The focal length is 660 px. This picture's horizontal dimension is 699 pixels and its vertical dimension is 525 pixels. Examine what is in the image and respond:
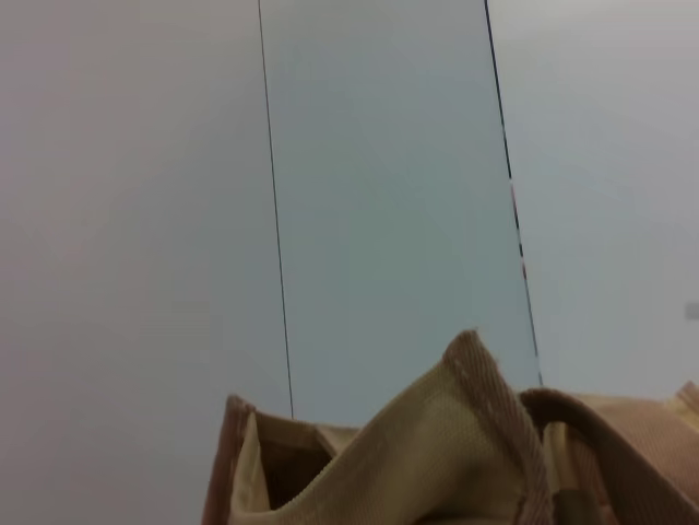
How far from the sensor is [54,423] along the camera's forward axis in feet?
1.737

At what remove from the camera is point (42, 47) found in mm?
540

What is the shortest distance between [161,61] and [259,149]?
4.99 inches

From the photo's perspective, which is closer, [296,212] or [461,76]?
[296,212]

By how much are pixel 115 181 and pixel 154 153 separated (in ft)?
0.144

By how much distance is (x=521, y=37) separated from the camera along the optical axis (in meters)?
1.046

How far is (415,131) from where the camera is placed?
2.931 ft

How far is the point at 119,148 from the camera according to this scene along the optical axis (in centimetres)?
57.2

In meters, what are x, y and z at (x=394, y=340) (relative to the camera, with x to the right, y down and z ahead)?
(0.063, 0.090, 0.795)

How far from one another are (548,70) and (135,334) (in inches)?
29.05

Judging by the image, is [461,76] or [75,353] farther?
[461,76]

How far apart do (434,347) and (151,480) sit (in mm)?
398

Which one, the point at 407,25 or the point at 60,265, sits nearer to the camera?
the point at 60,265

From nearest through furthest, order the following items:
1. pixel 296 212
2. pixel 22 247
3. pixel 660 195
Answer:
pixel 22 247 < pixel 296 212 < pixel 660 195

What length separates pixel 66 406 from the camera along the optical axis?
53.7 cm

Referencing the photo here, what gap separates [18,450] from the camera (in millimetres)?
508

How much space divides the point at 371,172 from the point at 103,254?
356 mm

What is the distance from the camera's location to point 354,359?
749mm

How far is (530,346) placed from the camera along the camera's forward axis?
1.006 meters

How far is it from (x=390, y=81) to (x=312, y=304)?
337 millimetres

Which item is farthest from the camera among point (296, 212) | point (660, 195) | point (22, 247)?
point (660, 195)

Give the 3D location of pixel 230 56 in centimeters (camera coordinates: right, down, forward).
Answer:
(-11.3, -21.2, 67.7)

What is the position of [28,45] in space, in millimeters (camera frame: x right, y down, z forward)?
(-248, -174, 532)
